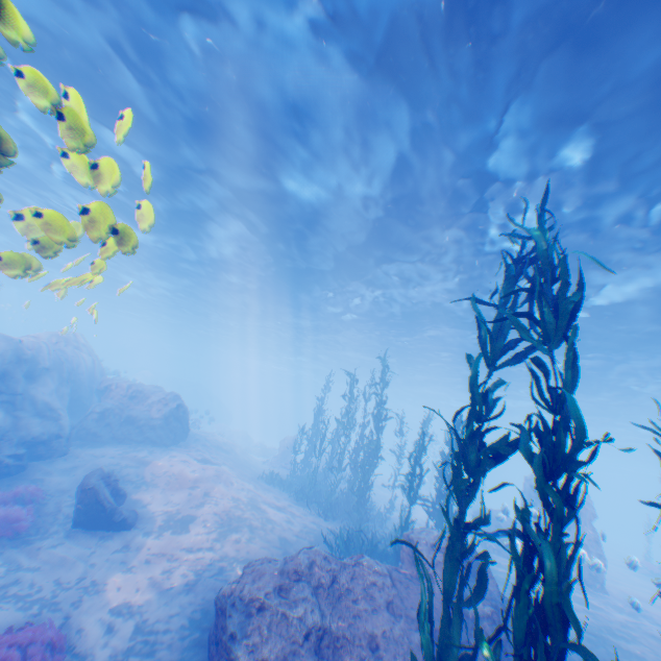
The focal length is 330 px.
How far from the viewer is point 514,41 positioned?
7.55 m

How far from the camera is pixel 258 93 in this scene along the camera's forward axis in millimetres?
10411

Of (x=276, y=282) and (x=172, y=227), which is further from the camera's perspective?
(x=276, y=282)

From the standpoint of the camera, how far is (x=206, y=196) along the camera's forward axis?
16.3 metres

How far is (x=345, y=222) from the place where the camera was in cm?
1538

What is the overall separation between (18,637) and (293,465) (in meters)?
15.0

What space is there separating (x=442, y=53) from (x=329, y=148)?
4.52 meters

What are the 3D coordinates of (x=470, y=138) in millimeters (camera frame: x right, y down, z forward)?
(4214, -5784, 9989)

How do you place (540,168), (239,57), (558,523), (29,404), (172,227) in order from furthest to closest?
(172,227), (29,404), (540,168), (239,57), (558,523)

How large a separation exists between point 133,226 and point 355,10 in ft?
62.3

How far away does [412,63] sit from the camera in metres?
8.51

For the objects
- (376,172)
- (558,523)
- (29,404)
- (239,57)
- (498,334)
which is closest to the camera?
(558,523)

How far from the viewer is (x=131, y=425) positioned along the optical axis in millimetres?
17097

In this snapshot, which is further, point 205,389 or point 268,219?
point 205,389

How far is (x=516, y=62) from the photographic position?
7912 millimetres

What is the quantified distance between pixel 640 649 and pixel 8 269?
18137 millimetres

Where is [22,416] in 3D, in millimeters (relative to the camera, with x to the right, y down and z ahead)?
(-12349, 3442, 13428)

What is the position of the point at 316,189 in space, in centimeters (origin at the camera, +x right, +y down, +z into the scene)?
(-58, -585, 1379)

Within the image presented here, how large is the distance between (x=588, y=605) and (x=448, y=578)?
1384 centimetres

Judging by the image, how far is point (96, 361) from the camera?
21.7 metres

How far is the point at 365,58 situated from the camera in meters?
8.70

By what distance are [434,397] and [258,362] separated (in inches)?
1191

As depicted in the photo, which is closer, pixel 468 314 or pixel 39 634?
pixel 39 634
